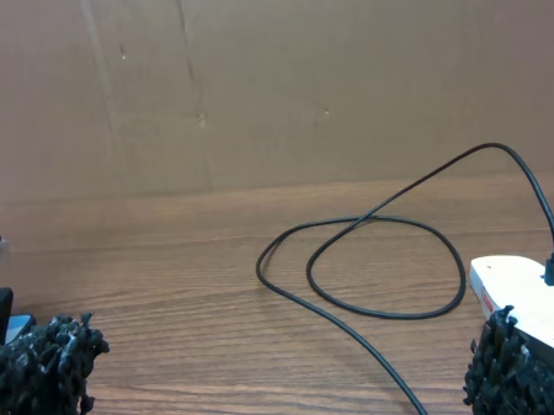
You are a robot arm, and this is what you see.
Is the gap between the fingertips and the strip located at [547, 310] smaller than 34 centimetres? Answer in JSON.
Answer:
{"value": true}
